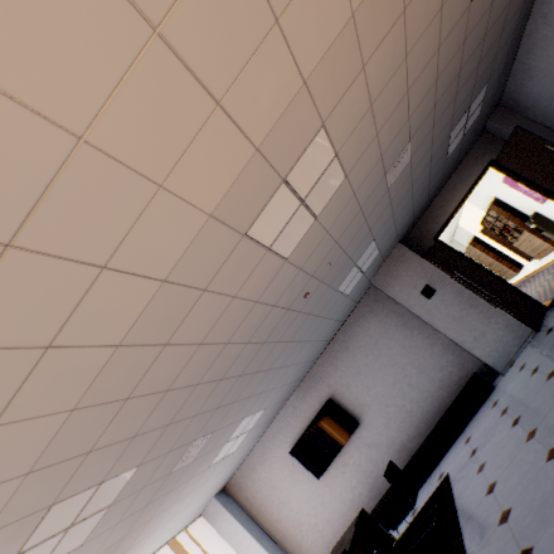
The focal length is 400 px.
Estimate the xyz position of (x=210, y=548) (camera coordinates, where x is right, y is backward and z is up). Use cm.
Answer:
(-131, -839, -555)

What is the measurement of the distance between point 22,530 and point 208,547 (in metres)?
6.50

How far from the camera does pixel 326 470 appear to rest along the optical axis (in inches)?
324

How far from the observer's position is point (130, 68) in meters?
1.59

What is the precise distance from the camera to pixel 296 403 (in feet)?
28.3

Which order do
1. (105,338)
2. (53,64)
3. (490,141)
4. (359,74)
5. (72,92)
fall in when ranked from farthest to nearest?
1. (490,141)
2. (359,74)
3. (105,338)
4. (72,92)
5. (53,64)

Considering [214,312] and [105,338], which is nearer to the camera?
[105,338]

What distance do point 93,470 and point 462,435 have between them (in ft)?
19.9

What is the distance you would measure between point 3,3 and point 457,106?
5.62m

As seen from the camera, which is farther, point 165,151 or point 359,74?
point 359,74

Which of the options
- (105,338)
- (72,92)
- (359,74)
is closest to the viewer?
(72,92)

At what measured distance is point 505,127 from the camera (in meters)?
7.61

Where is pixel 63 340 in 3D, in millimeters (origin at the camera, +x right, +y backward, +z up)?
(-1102, -2218, -334)

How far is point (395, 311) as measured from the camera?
8.19 m

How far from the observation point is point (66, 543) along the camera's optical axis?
12.7 ft

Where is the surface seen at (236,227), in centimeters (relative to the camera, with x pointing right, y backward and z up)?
(-27, -285, 35)

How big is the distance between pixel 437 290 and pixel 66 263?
702 centimetres

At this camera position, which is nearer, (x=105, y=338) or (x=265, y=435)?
(x=105, y=338)

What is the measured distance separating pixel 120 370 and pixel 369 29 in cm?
284

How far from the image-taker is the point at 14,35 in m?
1.27

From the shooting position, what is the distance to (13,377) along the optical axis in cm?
210

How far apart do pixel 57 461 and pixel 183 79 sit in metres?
2.62

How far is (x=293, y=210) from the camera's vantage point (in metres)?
3.41
